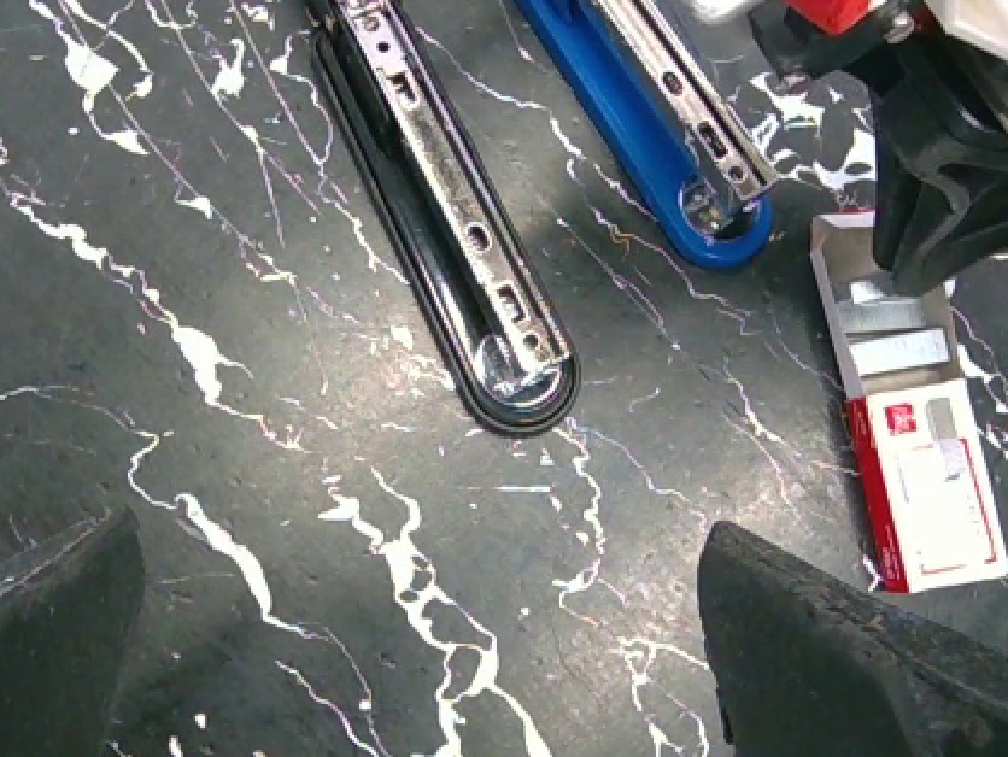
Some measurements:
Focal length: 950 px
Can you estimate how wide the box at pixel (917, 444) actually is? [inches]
1.6 in
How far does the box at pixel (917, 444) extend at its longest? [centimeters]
12.9 cm
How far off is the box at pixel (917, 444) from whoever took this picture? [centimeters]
31.7 cm
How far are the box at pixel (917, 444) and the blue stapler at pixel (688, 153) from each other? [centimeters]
12.5 cm
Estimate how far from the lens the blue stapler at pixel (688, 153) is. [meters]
0.314 m
